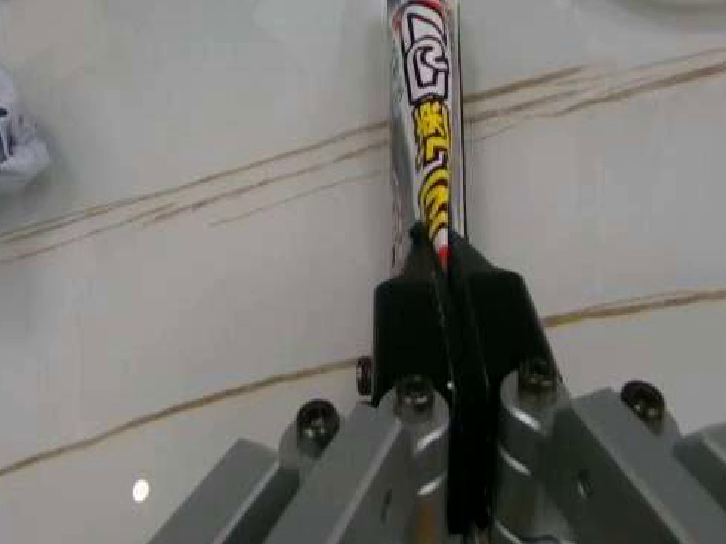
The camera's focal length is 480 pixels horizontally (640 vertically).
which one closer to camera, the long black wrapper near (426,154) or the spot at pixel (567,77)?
The long black wrapper near (426,154)

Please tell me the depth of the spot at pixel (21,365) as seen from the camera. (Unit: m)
Approx. 0.157 m

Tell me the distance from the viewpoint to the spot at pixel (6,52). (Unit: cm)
Approx. 27.3 cm

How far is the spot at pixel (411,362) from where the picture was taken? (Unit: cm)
Approx. 10.3 cm

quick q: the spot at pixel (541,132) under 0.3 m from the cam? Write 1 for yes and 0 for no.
1

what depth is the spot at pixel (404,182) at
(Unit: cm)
Approx. 15.4 cm

